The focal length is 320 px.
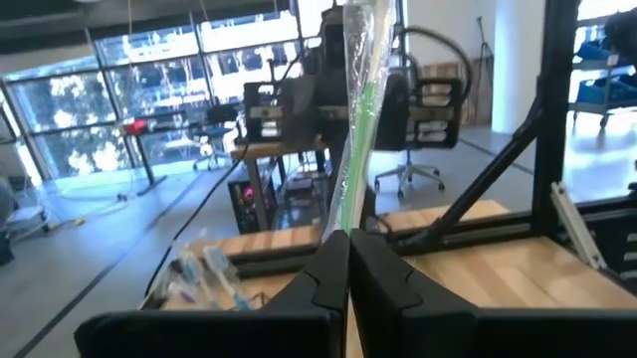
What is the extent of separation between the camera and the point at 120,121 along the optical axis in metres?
4.030

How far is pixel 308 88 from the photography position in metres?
0.268

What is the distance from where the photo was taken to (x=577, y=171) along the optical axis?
2.721m

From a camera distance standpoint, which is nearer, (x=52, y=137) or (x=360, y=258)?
(x=360, y=258)

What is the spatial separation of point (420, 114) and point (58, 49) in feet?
16.558

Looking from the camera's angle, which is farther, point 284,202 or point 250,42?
point 250,42

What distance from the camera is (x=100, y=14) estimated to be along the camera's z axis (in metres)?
3.717

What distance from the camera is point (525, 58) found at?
3.519m

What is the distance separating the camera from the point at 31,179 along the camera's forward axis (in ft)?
12.992

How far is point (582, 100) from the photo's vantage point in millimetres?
3584

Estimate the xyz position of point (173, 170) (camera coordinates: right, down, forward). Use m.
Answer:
(-1.905, -0.150, 4.163)

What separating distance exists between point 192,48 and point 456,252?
13.258 feet

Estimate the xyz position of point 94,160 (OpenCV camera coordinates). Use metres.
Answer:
(-2.951, -0.280, 4.157)

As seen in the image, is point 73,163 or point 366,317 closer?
point 366,317

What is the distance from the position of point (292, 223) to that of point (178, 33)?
2997mm

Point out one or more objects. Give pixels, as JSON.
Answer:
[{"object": "brush", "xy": [355, 118]}]

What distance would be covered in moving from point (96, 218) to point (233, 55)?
2406 mm

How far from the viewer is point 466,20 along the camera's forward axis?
155.72 inches
